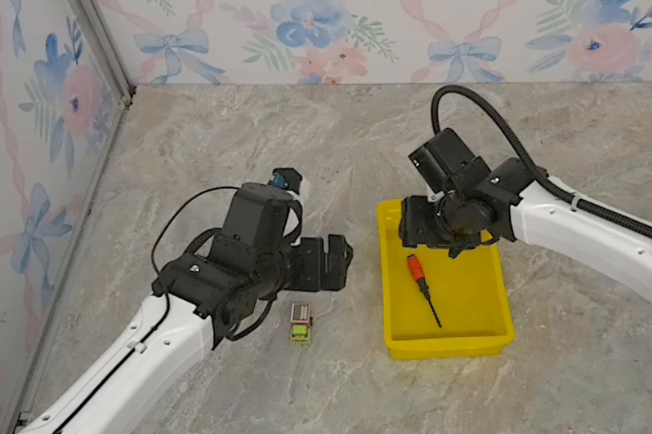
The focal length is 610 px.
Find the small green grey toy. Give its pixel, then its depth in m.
(301, 317), 0.889 m
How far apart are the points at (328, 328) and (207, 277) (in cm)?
38.4
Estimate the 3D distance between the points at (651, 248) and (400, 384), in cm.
46.6
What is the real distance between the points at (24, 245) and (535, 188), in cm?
77.3
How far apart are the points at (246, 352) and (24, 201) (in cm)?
40.8
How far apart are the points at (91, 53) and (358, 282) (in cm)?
66.8
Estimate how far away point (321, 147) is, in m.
1.140
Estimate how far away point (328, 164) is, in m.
1.108
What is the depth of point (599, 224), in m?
0.564
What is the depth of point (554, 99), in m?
1.208
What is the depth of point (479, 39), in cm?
117.8
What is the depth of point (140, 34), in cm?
116.5
